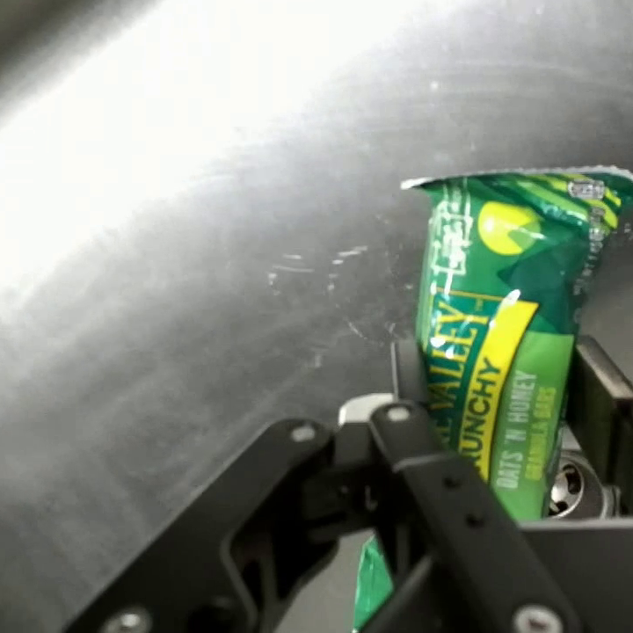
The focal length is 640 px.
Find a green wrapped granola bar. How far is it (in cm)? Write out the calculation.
Location: (502, 263)
Edges: (524, 171), (552, 484)
Size in pixels = sqrt((552 - 524)**2 + (484 - 171)**2) = 314 px
Actual size ~ 7.6 cm
Distance = focal length * actual size / size in pixels = 640 * 7.6 / 314 = 15.5 cm
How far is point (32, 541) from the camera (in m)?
0.249
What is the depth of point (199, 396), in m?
0.235
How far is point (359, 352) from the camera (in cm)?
22.9
